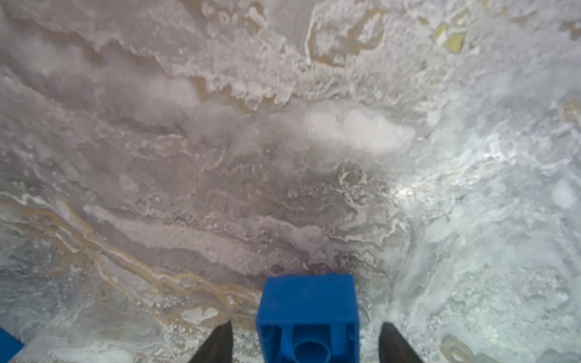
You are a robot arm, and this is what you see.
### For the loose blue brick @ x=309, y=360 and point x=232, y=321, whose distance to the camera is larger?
Point x=232, y=321 is deeper.

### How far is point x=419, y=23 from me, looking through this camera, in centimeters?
Looks like 7.0 centimeters.

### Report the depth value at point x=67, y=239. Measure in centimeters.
Depth: 10.9 centimeters.

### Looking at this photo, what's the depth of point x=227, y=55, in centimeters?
7.8 centimeters or so.

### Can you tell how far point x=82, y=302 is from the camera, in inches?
That's 4.7 inches.

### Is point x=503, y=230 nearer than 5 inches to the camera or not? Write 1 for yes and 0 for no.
1

